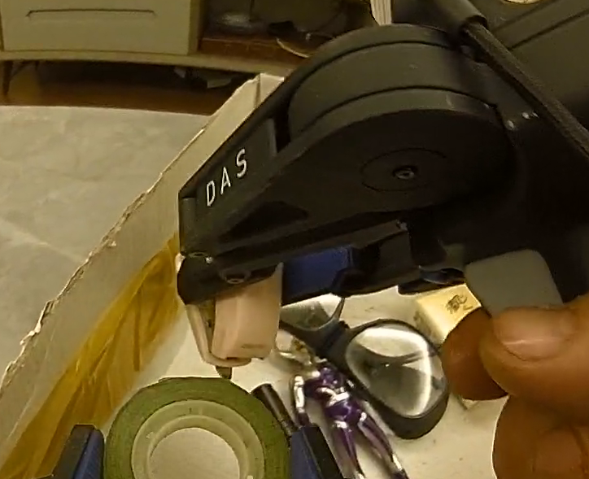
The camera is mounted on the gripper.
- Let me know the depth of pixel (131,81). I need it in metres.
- 1.599 metres.
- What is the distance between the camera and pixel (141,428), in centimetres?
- The depth is 11.1 centimetres.
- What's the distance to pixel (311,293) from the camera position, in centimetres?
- About 18.4 centimetres.
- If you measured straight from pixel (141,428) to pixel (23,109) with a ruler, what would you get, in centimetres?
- Just about 46.9 centimetres.
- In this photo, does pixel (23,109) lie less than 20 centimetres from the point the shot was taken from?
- No.
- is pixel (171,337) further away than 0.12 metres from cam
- Yes.
